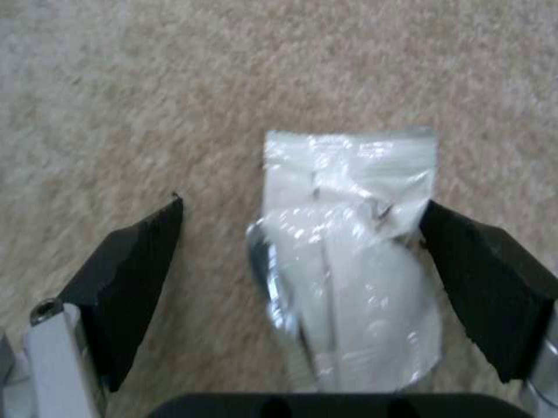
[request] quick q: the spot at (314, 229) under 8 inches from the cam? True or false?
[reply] true
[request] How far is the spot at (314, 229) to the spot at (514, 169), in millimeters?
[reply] About 103 millimeters.
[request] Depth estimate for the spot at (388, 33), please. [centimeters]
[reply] About 17 centimeters.
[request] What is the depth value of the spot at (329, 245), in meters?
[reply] It's 0.10 meters away.
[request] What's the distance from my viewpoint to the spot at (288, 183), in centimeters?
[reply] 12 centimeters.
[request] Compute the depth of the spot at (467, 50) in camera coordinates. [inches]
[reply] Approximately 6 inches.
